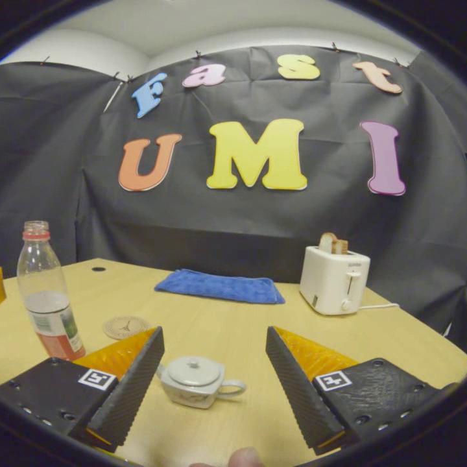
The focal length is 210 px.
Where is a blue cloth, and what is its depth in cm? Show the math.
Pixel: (220, 287)
Edges: (163, 280), (280, 293)
Size in pixels = √((280 − 163)² + (293 − 280)²) = 118 px
Physical size ≈ 35.6 cm
Distance = focal length × physical size ÷ size in pixels = 210 × 35.6 ÷ 118 = 63.4 cm
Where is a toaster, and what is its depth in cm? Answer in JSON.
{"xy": [333, 279], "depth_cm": 41.3}
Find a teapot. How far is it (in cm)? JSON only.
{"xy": [195, 381], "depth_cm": 15.8}
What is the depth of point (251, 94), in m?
0.665
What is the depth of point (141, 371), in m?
0.087
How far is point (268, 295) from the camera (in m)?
0.546
